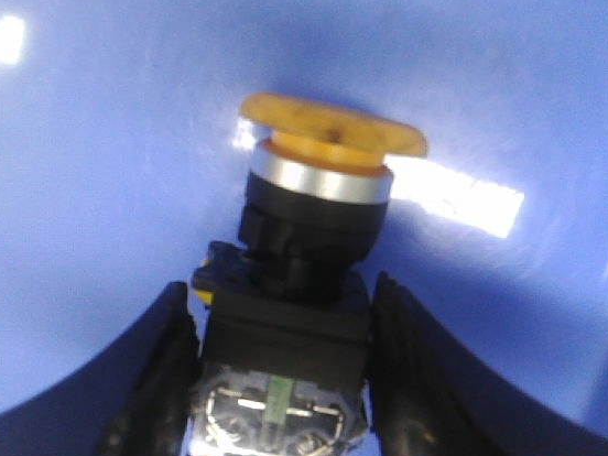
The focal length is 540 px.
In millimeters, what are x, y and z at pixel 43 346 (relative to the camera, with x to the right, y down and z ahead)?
(-78, 35, 162)

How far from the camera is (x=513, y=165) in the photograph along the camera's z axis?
14.7 centimetres

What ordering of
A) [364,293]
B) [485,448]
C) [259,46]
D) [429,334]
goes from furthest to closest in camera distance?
[259,46]
[364,293]
[429,334]
[485,448]

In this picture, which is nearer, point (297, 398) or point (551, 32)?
point (297, 398)

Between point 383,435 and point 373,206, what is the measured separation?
0.045 meters

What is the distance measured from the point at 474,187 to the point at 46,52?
0.396 feet

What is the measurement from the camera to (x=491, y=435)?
0.236 feet

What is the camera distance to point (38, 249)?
155 millimetres

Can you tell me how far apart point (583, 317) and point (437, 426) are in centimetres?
8.7

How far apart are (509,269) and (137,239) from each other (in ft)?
0.343

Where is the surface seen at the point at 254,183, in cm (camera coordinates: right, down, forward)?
(-1.0, -0.9, 11.2)

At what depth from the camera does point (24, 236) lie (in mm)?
154

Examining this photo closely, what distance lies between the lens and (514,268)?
0.152 meters

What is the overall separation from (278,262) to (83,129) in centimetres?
7.4

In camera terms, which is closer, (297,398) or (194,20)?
(297,398)

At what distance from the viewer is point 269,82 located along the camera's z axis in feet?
0.472

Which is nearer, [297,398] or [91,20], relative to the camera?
[297,398]

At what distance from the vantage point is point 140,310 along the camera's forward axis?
0.522 ft

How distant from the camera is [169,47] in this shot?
0.141 meters

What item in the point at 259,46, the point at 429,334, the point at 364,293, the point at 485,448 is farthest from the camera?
the point at 259,46

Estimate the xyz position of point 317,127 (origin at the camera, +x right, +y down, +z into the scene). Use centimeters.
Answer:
(0.3, -2.0, 10.8)

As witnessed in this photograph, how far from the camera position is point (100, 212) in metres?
0.151
